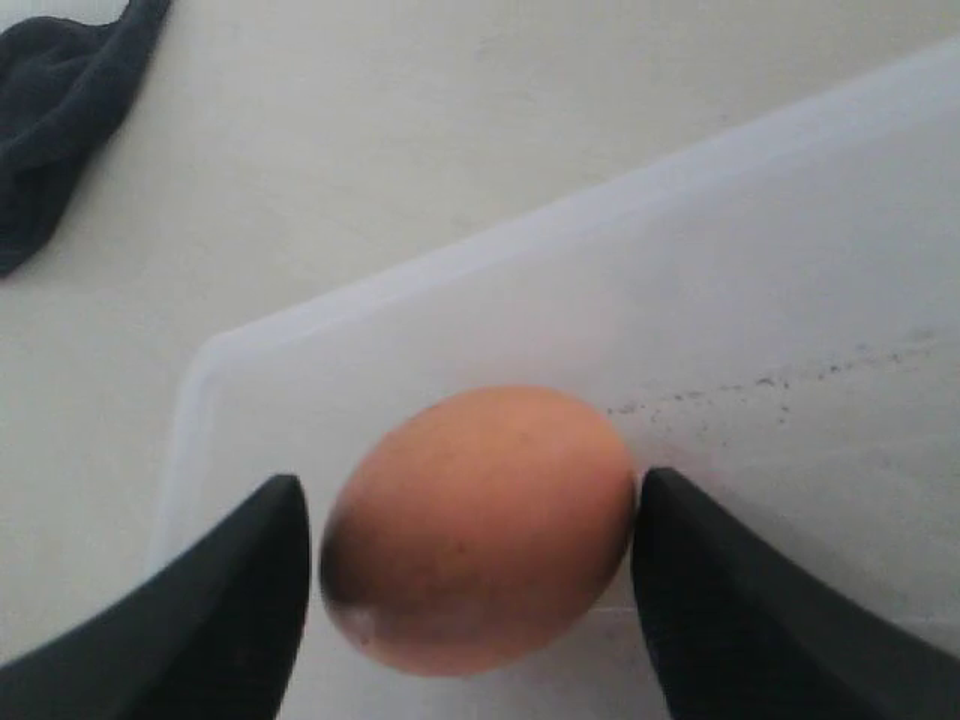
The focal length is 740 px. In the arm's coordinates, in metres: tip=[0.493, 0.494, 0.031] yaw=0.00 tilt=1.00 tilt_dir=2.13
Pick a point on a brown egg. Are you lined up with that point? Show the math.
Brown egg: pixel (477, 528)
Spot straight below the gripper: (473, 524)
Error right in the picture ≈ 0.013 m
Error up in the picture ≈ -0.004 m
Picture right, in the arm's axes = (cos(yaw), sin(yaw)) = (cos(0.00), sin(0.00)) = (1.000, 0.000)
Picture up, in the arm's axes = (-sin(yaw), cos(yaw)) = (0.000, 1.000)
Move = error right × picture right + error up × picture up = 0.013 × (1.000, 0.000) + (-0.004) × (0.000, 1.000) = (0.013, -0.004) m
New position = tip + move = (0.493, 0.494) + (0.013, -0.004) = (0.506, 0.490) m
Distance to move = √(0.013² + (-0.004)²) = 0.014 m
Lined up (within 0.02 m)? 0.014 < 0.02, so yes
